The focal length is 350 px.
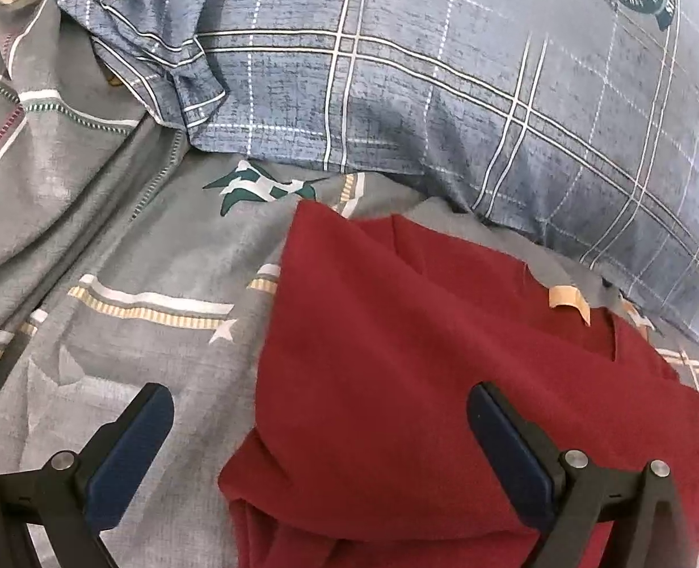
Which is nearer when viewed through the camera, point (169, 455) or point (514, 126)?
point (169, 455)

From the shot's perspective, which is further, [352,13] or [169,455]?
[352,13]

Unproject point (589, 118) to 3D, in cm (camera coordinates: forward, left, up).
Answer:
(22.6, -21.2, 14.1)

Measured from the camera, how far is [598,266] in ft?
1.011

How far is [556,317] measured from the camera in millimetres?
222

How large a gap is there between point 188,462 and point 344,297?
0.320 feet

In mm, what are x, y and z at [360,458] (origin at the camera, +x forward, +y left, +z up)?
(117, -5, -64)

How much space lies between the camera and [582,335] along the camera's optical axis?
21.8 cm

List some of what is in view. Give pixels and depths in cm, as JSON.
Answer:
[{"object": "plump blue checked pillow", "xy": [451, 60], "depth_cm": 22.0}, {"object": "grey patterned sheet", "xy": [71, 231], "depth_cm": 15.1}]

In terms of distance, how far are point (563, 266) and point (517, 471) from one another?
10.87 inches

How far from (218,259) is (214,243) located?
0.013 meters

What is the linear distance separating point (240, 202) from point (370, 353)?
0.420ft

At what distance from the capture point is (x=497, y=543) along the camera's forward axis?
0.346 ft

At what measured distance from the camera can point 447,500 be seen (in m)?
0.111

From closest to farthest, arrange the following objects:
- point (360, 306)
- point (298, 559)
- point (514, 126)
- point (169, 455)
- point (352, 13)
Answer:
1. point (298, 559)
2. point (169, 455)
3. point (360, 306)
4. point (352, 13)
5. point (514, 126)

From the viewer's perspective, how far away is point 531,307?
22.0cm

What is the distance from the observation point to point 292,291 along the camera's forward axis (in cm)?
15.5

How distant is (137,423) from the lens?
7.7 cm
